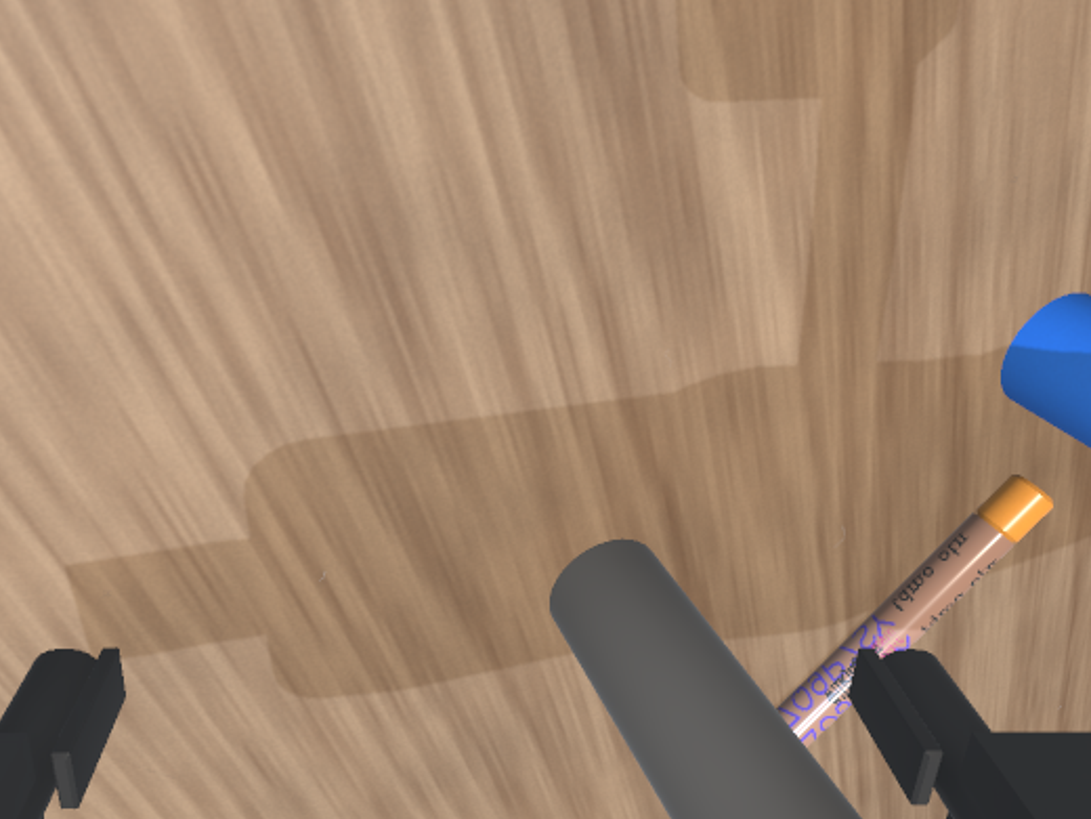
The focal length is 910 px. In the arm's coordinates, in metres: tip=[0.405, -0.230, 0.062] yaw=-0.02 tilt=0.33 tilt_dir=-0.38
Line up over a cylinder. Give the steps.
Cylinder: at (691, 706)
Going straight down, the gripper lands at: (423, 528)
Error right in the picture ≈ 0.033 m
Error up in the picture ≈ -0.014 m
Picture right, in the arm's axes = (cos(yaw), sin(yaw)) = (cos(-0.02), sin(-0.02)) = (1.000, -0.020)
Picture up, in the arm's axes = (-sin(yaw), cos(yaw)) = (0.020, 1.000)
Move = error right × picture right + error up × picture up = 0.033 × (1.000, -0.020) + (-0.014) × (0.020, 1.000) = (0.033, -0.015) m
Goal = tip + move = (0.405, -0.230) + (0.033, -0.015) = (0.438, -0.245) m
Length of the move = √(0.033² + (-0.015)²) = 0.036 m
Already lined up (within 0.02 m)? 0.036 ≥ 0.02, so no
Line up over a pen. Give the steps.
Pen: at (917, 603)
Going straight down, the gripper lands at: (423, 528)
Error right in the picture ≈ 0.118 m
Error up in the picture ≈ -0.046 m
Picture right, in the arm's axes = (cos(yaw), sin(yaw)) = (cos(-0.02), sin(-0.02)) = (1.000, -0.020)
Picture up, in the arm's axes = (-sin(yaw), cos(yaw)) = (0.020, 1.000)
Move = error right × picture right + error up × picture up = 0.118 × (1.000, -0.020) + (-0.046) × (0.020, 1.000) = (0.117, -0.048) m
Goal = tip + move = (0.405, -0.230) + (0.117, -0.048) = (0.522, -0.278) m
Length of the move = √(0.117² + (-0.048)²) = 0.126 m
Already lined up (within 0.02 m)? 0.126 ≥ 0.02, so no
